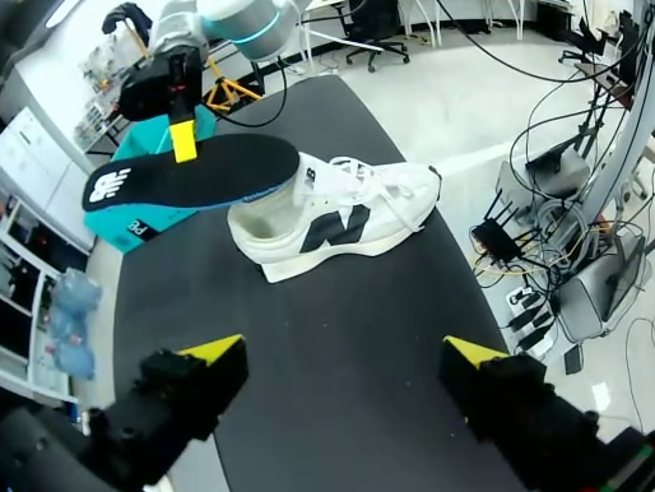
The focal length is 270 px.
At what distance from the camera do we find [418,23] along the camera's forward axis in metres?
2.385

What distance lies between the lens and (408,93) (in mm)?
1787

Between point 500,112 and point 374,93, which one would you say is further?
point 374,93

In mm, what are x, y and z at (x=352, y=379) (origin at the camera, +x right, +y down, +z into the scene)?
(28, 158, 291)

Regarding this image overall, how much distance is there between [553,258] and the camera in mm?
771

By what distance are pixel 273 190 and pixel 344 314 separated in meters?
0.180

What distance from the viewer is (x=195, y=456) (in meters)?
0.244

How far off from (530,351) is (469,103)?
169.7cm

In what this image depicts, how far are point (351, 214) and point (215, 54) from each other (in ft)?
10.723

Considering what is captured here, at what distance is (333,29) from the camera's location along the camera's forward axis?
242.9 centimetres

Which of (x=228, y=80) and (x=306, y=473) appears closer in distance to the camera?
(x=306, y=473)

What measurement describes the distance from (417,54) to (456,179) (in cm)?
185.6

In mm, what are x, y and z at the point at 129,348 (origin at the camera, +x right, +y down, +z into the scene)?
(-413, 209, 412)

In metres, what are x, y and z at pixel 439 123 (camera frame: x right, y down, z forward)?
(0.728, -0.817, 1.534)

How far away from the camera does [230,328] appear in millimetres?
372

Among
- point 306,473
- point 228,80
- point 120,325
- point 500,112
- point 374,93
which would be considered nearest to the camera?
point 306,473

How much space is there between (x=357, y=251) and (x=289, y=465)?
305mm

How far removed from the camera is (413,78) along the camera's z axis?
6.213 ft

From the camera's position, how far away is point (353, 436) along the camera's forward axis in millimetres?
255

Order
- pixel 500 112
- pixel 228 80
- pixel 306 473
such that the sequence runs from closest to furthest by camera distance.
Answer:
1. pixel 306 473
2. pixel 500 112
3. pixel 228 80

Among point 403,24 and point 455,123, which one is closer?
point 455,123

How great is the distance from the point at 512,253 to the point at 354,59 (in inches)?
101.29

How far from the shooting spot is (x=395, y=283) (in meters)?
0.335
